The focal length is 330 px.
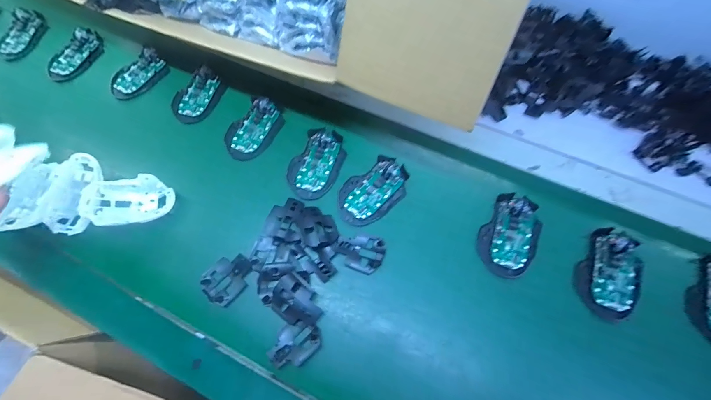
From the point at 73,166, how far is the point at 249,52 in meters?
0.305

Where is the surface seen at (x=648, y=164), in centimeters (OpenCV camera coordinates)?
(42.9, -5.2, 47.6)

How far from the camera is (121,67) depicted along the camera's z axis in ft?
1.916

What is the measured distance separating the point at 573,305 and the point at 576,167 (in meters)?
0.202

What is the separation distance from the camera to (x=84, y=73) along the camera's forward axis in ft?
1.939

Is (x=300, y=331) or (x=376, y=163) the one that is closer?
(x=300, y=331)

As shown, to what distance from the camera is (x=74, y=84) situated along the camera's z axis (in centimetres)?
58.5

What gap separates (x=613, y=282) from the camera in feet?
1.345

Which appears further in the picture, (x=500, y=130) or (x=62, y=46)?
(x=62, y=46)

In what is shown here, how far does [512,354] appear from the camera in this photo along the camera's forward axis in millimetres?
498

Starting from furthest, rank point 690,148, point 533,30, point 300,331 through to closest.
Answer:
point 533,30
point 690,148
point 300,331

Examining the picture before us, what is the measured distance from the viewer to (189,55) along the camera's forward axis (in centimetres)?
65.3

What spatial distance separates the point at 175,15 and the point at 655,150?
753mm

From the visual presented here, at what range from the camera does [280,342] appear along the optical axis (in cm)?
40.4

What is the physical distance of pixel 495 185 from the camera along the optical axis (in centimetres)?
47.9

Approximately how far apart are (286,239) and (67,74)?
1.741 feet

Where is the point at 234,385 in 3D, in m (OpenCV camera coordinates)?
(-0.146, 0.224, 0.393)

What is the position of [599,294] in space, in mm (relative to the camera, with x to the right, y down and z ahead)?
(304, 118, 405)

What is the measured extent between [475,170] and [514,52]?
0.223m

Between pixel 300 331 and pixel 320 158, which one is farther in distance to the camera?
pixel 320 158

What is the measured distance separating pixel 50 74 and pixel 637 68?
39.84 inches

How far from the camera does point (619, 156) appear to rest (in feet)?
1.609

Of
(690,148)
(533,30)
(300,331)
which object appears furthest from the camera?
(533,30)
